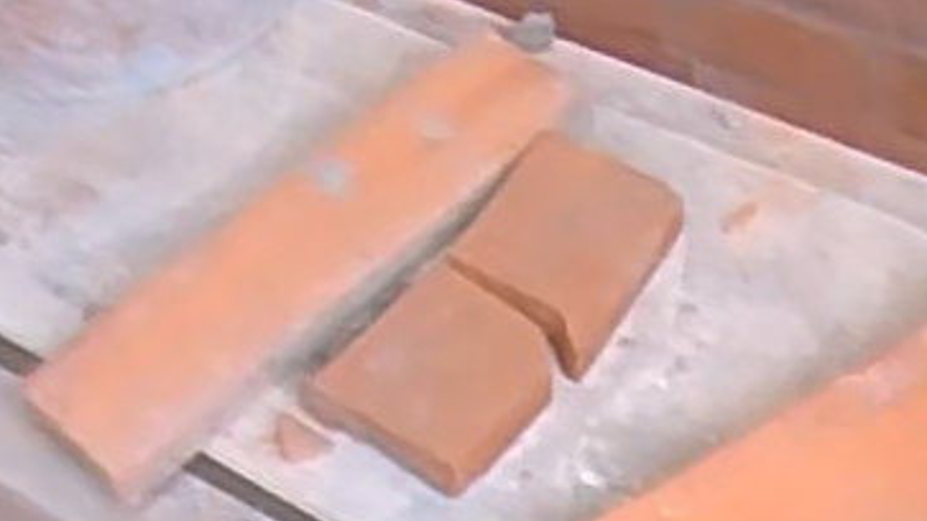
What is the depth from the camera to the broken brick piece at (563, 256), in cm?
62.0
